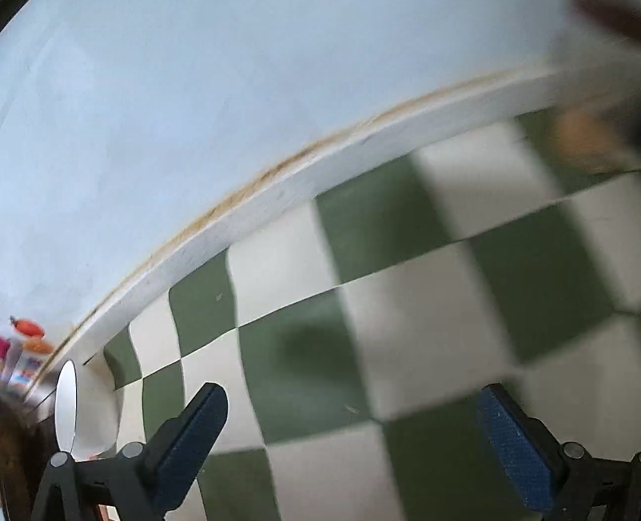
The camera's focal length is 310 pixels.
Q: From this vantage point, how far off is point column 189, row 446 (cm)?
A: About 7.9 cm.
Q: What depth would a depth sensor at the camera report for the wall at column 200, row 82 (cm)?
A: About 19.1 cm.
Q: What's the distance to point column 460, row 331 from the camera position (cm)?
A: About 16.0 cm.
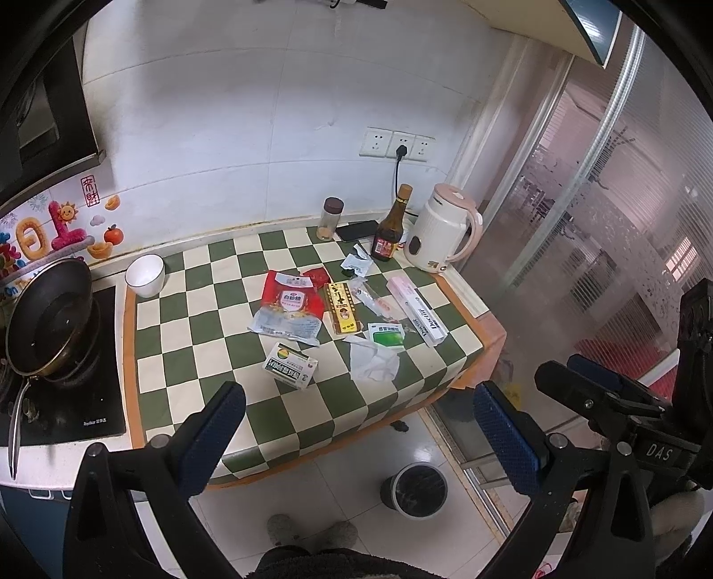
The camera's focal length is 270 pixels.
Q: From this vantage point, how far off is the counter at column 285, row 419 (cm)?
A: About 45.5 cm.
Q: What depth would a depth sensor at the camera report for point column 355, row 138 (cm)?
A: About 65.0 cm.
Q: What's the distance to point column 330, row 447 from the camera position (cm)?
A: About 59.4 cm.
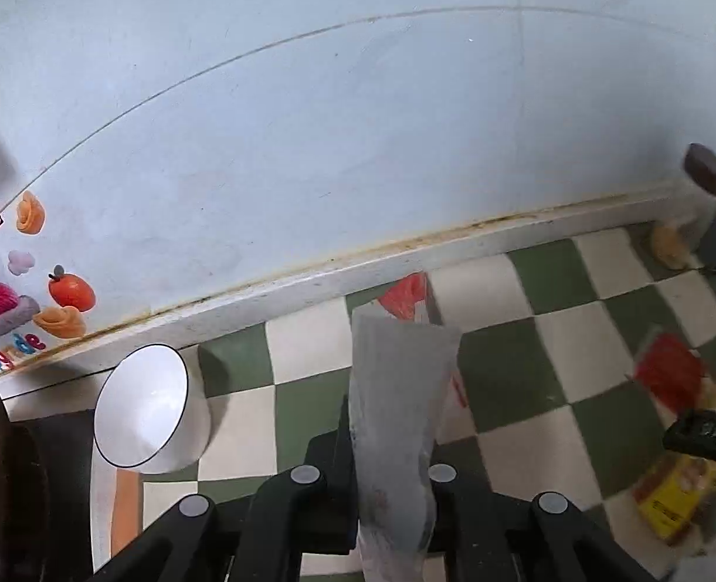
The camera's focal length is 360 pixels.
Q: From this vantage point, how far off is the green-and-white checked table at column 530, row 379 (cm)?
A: About 28.3 cm.
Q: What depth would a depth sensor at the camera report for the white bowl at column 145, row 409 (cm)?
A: About 31.3 cm.
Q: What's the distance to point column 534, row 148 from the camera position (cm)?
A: About 28.9 cm.
